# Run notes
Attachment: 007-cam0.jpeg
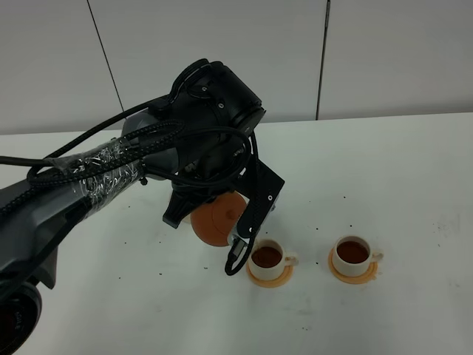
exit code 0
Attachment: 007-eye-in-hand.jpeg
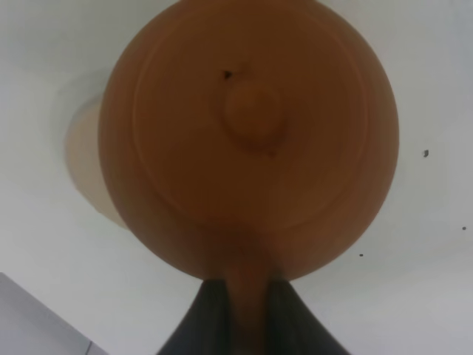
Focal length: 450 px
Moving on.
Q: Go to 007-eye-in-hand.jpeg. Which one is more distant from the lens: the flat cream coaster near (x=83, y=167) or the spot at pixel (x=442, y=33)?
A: The flat cream coaster near (x=83, y=167).
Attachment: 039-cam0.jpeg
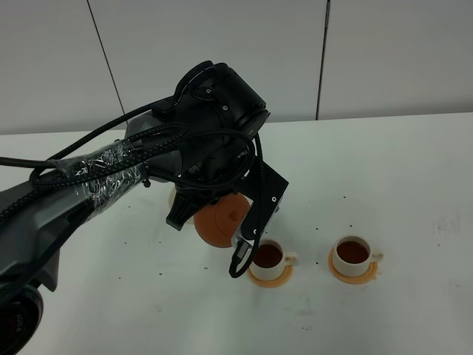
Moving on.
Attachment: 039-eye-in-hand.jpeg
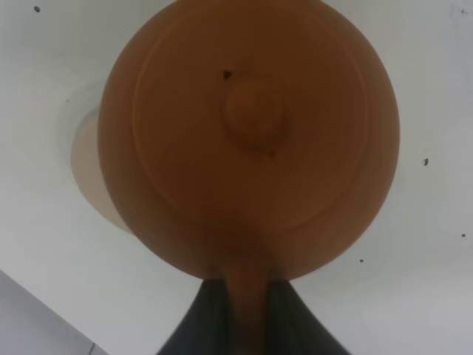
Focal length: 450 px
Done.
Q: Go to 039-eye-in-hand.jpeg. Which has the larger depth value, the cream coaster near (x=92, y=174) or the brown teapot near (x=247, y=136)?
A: The cream coaster.
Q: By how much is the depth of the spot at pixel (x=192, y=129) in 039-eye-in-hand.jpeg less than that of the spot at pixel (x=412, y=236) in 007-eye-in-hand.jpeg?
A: 133 mm.
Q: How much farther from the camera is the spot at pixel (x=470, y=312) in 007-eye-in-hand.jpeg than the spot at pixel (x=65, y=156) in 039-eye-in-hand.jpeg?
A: 42 mm.
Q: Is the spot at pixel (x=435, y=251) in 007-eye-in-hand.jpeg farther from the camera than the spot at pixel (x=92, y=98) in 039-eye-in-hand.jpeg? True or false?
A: True.
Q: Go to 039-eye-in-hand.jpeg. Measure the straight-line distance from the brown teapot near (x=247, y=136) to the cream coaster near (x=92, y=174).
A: About 144 mm.
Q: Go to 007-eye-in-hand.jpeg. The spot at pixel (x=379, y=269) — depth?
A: About 287 mm.
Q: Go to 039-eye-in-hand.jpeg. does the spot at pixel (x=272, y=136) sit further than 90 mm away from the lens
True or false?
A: True.
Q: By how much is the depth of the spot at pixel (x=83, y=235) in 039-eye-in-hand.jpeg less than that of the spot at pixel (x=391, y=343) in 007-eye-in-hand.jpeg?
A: 53 mm.
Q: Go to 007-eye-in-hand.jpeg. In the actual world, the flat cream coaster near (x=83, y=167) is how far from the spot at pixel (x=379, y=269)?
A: About 190 mm.
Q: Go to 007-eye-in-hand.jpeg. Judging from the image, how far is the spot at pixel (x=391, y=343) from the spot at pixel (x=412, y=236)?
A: About 121 mm.
